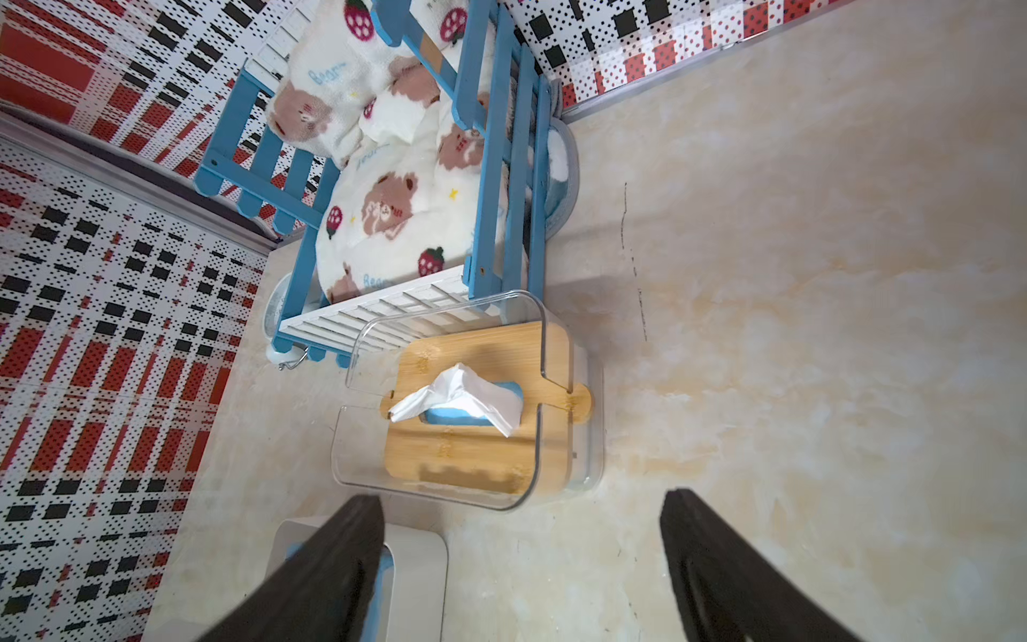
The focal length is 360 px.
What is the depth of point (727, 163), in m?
0.30
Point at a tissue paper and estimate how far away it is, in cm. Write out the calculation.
Pixel: (455, 395)
Endpoints: (416, 391), (522, 405)
Apparent size = √((522 − 416)² + (405 − 391)²) = 107 px
Actual size ≈ 7.7 cm
Depth = focal length × actual size ÷ apparent size = 360 × 7.7 ÷ 107 = 25.9 cm
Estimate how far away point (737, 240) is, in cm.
27.4
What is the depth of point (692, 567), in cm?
8.4
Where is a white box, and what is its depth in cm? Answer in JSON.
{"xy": [423, 550], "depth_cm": 30.2}
